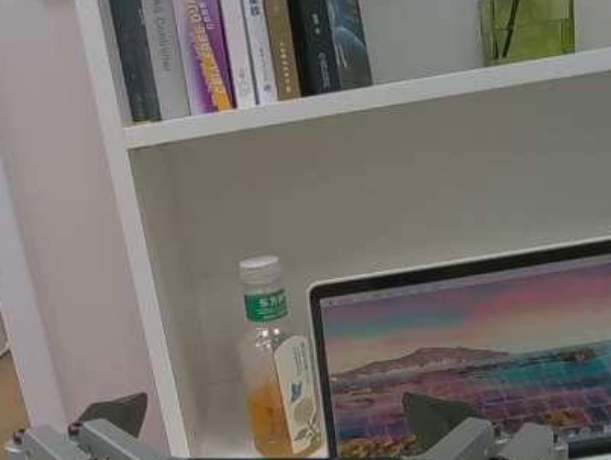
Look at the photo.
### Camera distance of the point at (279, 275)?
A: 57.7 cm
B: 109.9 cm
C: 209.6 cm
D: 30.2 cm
A

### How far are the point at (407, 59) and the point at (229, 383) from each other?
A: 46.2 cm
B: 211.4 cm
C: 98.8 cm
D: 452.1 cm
A

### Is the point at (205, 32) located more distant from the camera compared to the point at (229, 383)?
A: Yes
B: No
B

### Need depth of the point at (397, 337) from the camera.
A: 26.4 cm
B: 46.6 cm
B

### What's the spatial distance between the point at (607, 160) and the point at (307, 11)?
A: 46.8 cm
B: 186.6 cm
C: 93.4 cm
A

